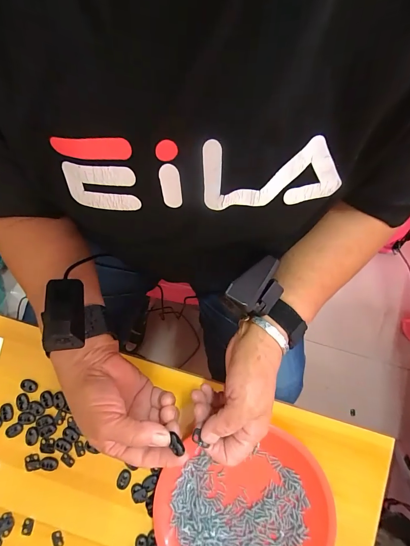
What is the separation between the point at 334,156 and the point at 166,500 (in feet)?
1.274

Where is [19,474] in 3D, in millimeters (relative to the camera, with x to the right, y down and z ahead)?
(-229, 250, 358)

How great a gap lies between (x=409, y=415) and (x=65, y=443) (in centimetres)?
102.0

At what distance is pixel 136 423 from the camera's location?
25.4cm

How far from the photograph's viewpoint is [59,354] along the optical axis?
282 millimetres

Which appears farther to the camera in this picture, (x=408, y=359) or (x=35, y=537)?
(x=408, y=359)

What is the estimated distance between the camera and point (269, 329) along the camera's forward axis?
0.276m

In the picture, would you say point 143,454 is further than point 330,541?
No

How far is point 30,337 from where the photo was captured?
0.385 metres

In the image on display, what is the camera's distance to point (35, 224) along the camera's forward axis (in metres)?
0.317

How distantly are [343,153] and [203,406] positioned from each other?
0.251m

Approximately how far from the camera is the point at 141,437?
0.816ft

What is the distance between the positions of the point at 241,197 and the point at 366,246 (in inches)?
6.06

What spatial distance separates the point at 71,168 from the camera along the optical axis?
0.228m

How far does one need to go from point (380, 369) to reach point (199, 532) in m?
0.686

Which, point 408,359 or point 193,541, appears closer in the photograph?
point 193,541

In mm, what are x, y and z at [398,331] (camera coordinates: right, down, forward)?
(549, 167, 834)

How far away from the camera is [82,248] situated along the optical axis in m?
0.348

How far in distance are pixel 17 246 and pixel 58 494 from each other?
0.306m

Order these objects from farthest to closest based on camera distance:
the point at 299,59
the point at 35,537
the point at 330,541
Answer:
the point at 35,537 → the point at 330,541 → the point at 299,59

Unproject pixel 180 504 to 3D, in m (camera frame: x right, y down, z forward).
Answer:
(-0.028, 0.267, 0.333)

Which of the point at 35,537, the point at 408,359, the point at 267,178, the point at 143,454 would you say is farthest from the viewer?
the point at 408,359

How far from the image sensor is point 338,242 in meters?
0.297
